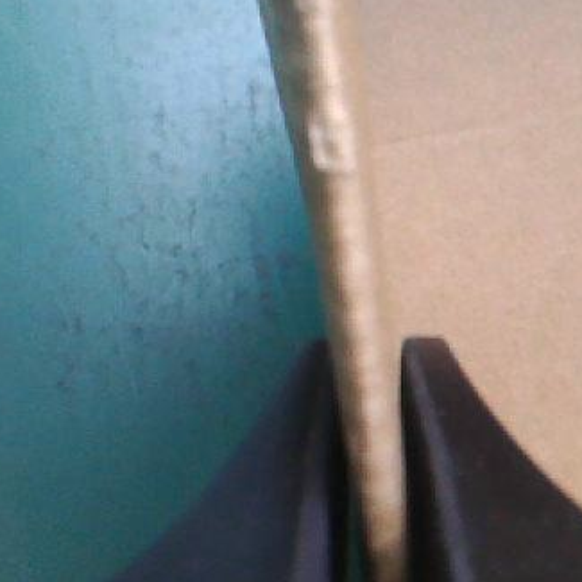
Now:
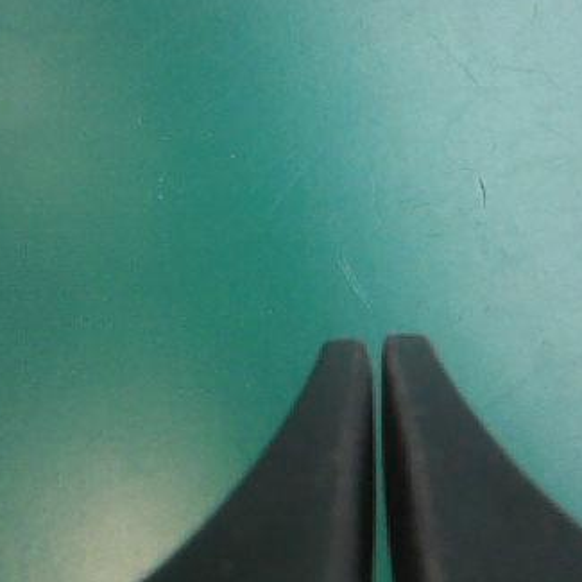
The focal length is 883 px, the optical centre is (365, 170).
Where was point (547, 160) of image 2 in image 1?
out of view
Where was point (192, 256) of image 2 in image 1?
out of view
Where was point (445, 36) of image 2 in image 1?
out of view
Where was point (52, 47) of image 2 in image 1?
out of view
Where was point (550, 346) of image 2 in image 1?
out of view
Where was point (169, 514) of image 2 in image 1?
out of view
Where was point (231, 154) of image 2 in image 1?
out of view
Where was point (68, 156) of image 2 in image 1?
out of view
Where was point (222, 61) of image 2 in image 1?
out of view
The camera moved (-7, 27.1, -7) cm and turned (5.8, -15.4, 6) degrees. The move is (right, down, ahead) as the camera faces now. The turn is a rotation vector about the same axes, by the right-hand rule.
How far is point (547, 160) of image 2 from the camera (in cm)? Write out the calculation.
Same point in image 1: out of view, so can't triangulate
Depth by eye ~ 30.7 cm
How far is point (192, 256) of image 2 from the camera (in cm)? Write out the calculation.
Same point in image 1: out of view, so can't triangulate
Depth by eye ~ 31.3 cm
